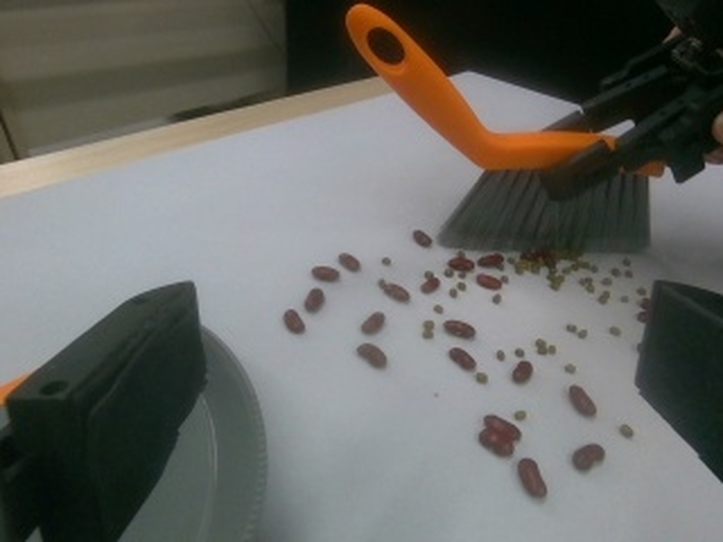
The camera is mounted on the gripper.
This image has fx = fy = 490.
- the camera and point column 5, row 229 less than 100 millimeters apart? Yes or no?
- No
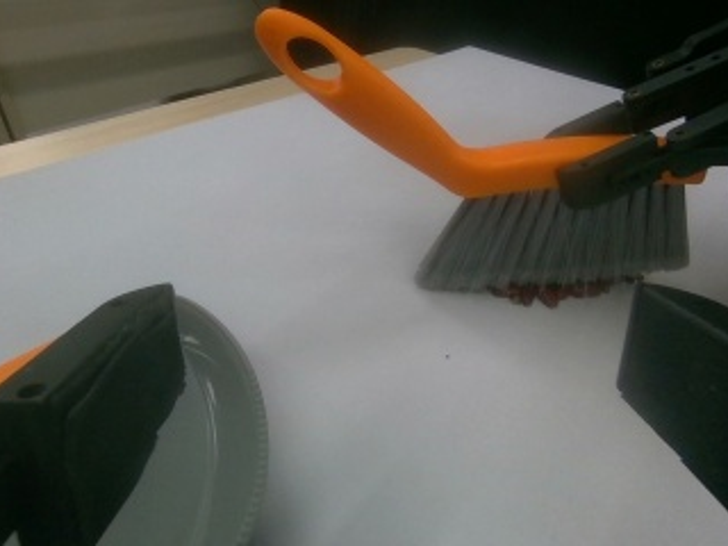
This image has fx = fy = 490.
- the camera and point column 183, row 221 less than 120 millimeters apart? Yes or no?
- No
